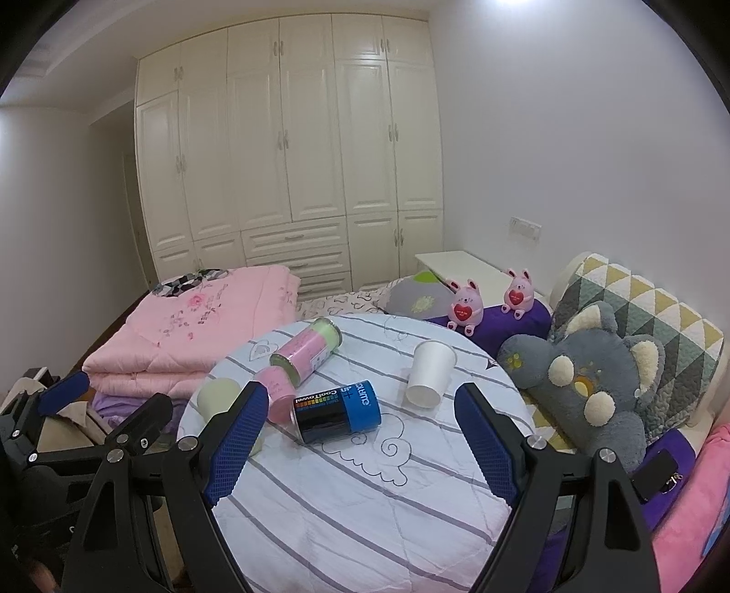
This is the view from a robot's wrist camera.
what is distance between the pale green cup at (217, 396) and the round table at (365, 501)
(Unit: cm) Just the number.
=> 23.7
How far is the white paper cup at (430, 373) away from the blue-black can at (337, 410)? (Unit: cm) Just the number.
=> 14.1
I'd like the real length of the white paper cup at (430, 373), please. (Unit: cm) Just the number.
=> 10.5
